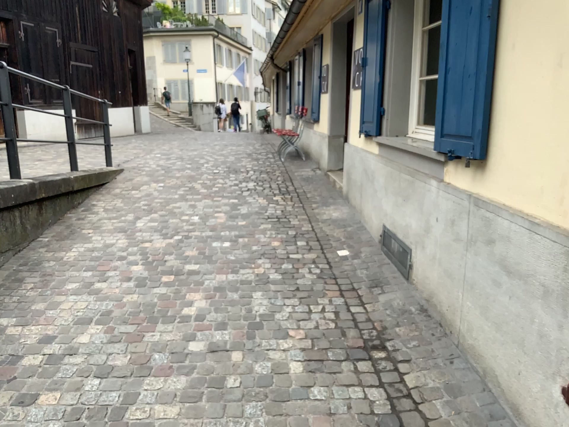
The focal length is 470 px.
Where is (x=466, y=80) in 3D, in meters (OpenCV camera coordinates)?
(0.90, -0.64, 2.29)

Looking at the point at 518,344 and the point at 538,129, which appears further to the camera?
the point at 518,344

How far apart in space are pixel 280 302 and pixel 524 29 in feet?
6.72

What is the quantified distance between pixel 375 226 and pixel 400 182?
2.68 ft

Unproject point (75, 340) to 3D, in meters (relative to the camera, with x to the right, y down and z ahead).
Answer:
(-1.14, 0.71, 2.65)

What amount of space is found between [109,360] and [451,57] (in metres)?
2.37

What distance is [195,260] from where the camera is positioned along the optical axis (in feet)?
12.5

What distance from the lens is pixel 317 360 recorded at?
2.49 meters

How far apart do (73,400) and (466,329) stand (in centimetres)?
192

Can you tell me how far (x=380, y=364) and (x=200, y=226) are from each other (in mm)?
2620

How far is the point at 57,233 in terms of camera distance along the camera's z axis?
4387mm

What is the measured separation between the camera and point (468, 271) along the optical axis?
2359 mm

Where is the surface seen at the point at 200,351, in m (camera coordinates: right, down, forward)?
(-0.43, 0.74, 2.56)

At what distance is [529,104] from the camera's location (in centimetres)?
187

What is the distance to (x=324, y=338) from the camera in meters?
2.70

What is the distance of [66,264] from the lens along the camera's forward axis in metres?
3.69

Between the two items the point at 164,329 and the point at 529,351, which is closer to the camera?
the point at 529,351

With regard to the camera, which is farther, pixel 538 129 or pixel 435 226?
pixel 435 226

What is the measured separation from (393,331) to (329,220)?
2234 mm

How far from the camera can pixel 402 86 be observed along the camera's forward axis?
3902 millimetres

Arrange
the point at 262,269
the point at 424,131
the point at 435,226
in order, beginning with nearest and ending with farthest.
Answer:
the point at 435,226 < the point at 262,269 < the point at 424,131

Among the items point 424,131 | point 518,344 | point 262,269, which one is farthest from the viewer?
point 424,131

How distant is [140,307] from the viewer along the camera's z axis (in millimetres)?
3041
